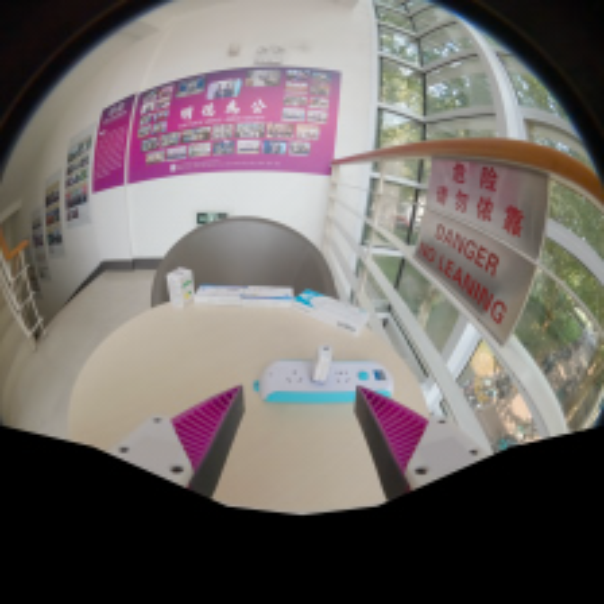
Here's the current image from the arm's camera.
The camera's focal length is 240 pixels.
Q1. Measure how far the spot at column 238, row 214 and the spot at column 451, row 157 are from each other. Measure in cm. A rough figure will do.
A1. 203 cm.

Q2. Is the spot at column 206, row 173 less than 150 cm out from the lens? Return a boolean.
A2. False

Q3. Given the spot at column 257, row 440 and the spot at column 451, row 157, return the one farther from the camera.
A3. The spot at column 451, row 157.

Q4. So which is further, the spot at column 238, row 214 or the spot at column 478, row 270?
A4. The spot at column 238, row 214.

